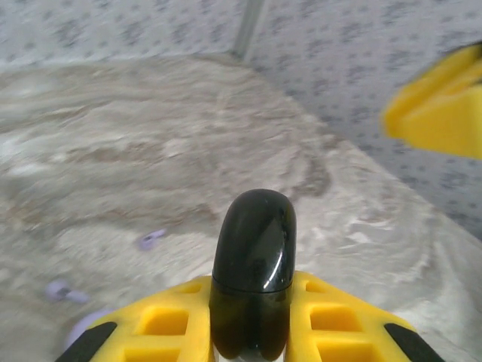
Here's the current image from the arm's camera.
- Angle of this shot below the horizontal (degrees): 41°
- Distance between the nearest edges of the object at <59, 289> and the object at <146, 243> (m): 0.064 metres
